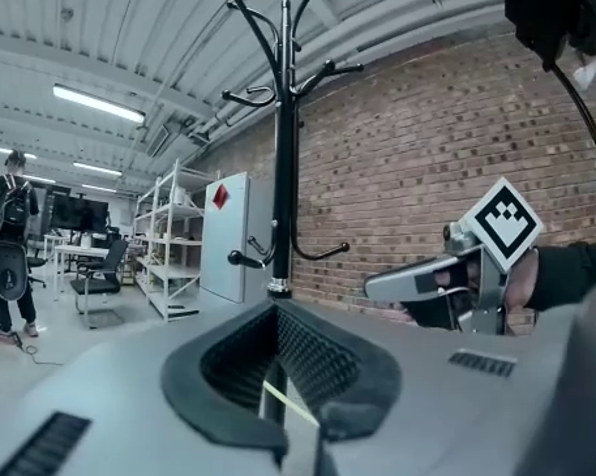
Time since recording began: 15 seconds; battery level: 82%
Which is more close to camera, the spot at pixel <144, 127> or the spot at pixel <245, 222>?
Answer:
The spot at pixel <245, 222>
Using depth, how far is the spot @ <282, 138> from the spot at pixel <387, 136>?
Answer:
4.0 feet
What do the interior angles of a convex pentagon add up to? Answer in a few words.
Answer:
540 degrees
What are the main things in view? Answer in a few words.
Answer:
Coat stand, brick wall, shelves, chair, desks, screens, person, gripper
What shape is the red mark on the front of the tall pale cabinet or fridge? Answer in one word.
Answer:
Diamond
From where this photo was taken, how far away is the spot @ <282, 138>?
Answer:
1.2 feet
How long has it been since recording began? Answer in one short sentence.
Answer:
It has been 15 seconds since recording began.
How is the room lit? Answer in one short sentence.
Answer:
Long, bright light fixtures on the ceiling light the room.
